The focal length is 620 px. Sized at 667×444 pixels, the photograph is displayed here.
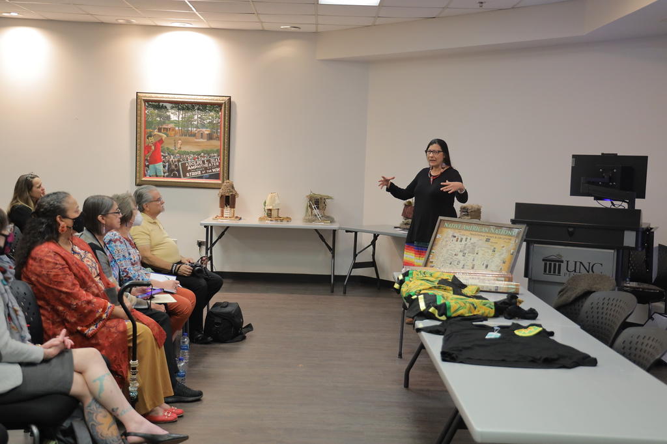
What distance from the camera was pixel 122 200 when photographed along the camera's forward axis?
169 inches

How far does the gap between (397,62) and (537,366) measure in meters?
5.97

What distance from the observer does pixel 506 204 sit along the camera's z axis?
279 inches

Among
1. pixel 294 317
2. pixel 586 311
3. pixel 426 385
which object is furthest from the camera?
pixel 294 317

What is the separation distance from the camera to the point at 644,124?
6.41 meters

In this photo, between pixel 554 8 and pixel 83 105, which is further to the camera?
pixel 83 105

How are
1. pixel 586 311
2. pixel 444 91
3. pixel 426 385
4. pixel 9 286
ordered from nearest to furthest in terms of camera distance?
pixel 9 286 → pixel 586 311 → pixel 426 385 → pixel 444 91

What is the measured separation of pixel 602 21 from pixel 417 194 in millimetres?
2563

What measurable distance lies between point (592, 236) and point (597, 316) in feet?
3.64

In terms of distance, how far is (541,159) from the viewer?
690cm

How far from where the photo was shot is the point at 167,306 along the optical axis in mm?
4246

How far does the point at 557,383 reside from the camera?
2.07 metres

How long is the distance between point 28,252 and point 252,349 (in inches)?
86.6

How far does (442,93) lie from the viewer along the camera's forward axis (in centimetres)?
741

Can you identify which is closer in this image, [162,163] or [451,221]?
[451,221]

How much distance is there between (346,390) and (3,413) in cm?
218

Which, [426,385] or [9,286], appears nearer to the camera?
[9,286]

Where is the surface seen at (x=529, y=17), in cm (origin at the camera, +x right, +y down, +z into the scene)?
(203, -212, 645)

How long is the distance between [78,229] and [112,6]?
4.26m

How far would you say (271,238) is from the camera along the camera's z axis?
26.3 ft

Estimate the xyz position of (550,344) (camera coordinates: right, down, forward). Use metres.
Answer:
(0.85, 0.48, 2.44)

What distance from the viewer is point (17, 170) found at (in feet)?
25.5

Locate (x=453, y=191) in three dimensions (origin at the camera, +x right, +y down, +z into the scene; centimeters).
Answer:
(92, -24, 477)
